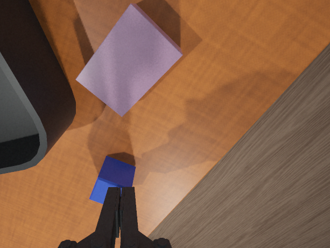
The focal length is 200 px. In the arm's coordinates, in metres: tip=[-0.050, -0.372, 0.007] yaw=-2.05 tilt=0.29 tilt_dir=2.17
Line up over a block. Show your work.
Block: pixel (112, 178)
Going straight down, the gripper lands at: (123, 191)
Offset right in the image ≈ -0.009 m
Offset up in the image ≈ 0.009 m
Image right, in the arm's axes = (cos(yaw), sin(yaw)) = (cos(-2.05), sin(-2.05)) = (-0.461, -0.887)
Image up, in the arm's axes = (-sin(yaw), cos(yaw)) = (0.887, -0.461)
Move = offset right · image right + offset up · image up = -0.009 · (-0.461, -0.887) + 0.009 · (0.887, -0.461) = (0.012, 0.004) m
New position = tip + move = (-0.050, -0.372) + (0.012, 0.004) = (-0.038, -0.368) m
Length of the move = √(0.012² + 0.004²) = 0.013 m
Lined up to begin with (within 0.02 m)? 0.013 < 0.02, so yes
